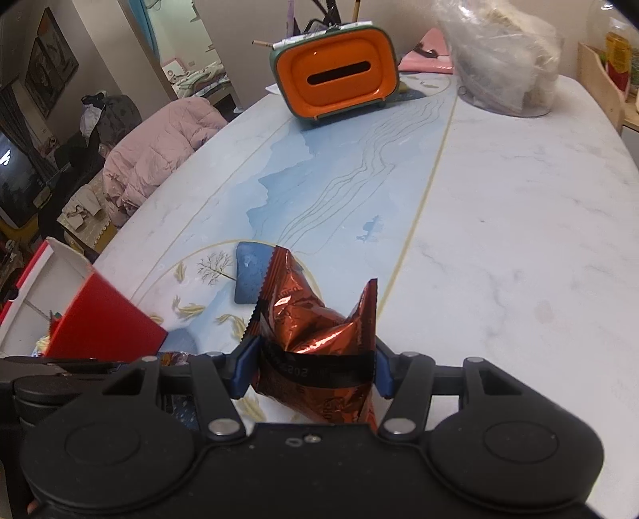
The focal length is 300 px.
The point at [469, 53] is how far from the camera? Answer in centimetres.
Around 31.0cm.
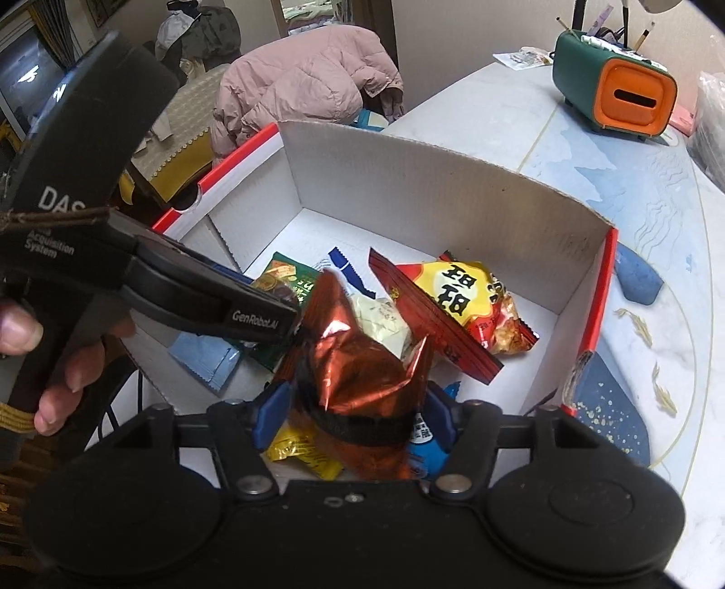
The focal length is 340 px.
The point at [103, 317] is how far from the camera? Answer in centimetres.
Around 10.4cm.
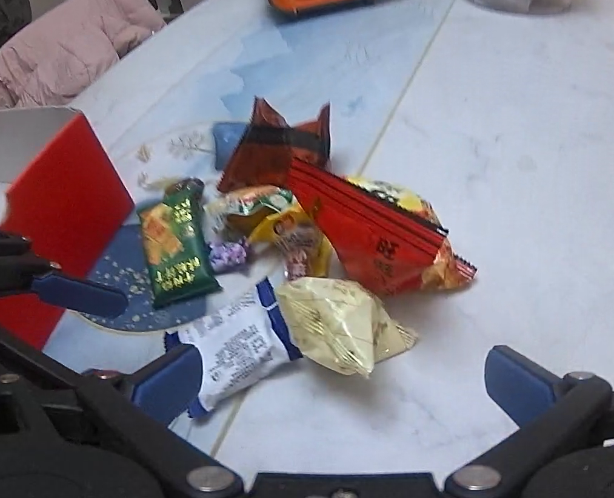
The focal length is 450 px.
The point at [24, 275] is how far from the camera? Answer in centimetres.
Around 19.1cm.
